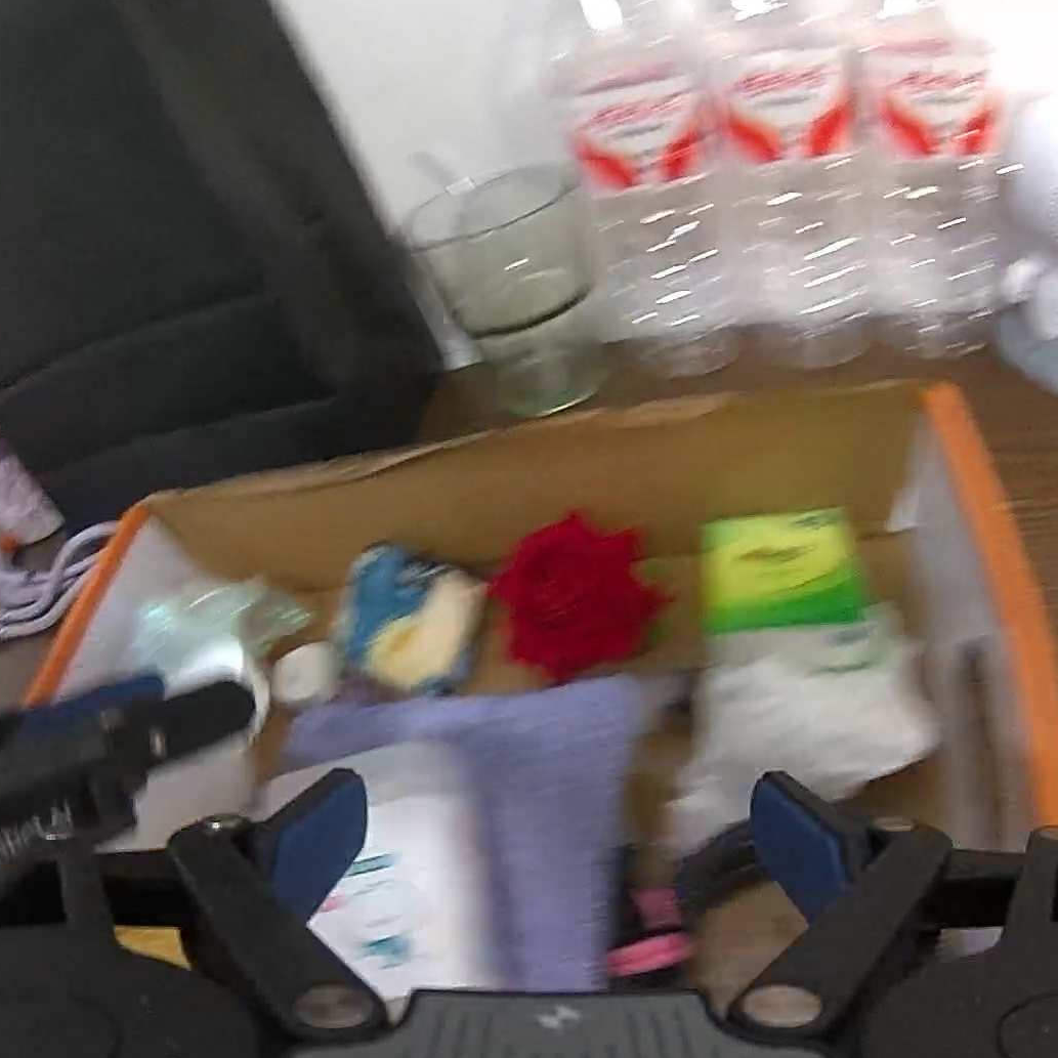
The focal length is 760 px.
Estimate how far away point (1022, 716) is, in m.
0.149
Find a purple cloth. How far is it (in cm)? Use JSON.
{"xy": [549, 754], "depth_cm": 21.9}
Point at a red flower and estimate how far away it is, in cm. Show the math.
Pixel: (578, 606)
Opposite edges: (543, 527), (606, 663)
Size in pixels = √((606 - 543)² + (663 - 527)²) = 150 px
Actual size ≈ 5.2 cm
Distance = focal length × actual size / size in pixels = 760 × 5.2 / 150 = 26.3 cm
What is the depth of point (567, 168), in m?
0.330
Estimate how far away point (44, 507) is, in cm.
45.6
